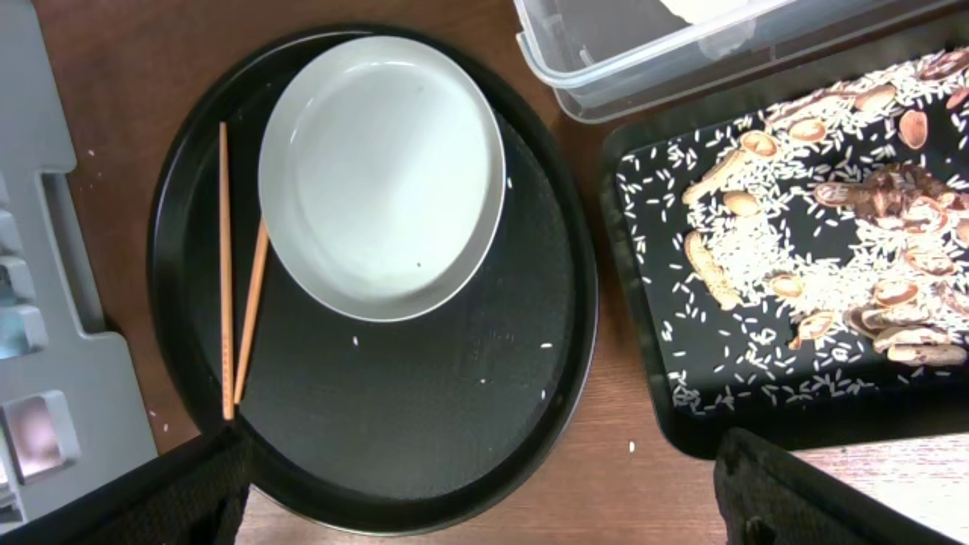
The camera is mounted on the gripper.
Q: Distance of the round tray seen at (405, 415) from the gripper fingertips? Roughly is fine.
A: Right now, the round tray seen at (405, 415) is 11 inches from the gripper tips.
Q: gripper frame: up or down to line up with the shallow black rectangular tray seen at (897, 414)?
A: In the end effector's frame, pointing straight at the shallow black rectangular tray seen at (897, 414) requires the gripper to move down.
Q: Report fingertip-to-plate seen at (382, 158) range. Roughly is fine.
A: The separation between the fingertips and the plate seen at (382, 158) measures 11 inches.
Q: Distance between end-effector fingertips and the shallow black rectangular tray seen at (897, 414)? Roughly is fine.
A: The shallow black rectangular tray seen at (897, 414) is located 11 inches from the end effector's fingertips.
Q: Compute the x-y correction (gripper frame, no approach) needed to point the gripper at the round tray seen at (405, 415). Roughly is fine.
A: To center the round tray seen at (405, 415) on the tool axis, the gripper moves 2 inches left and 7 inches down.
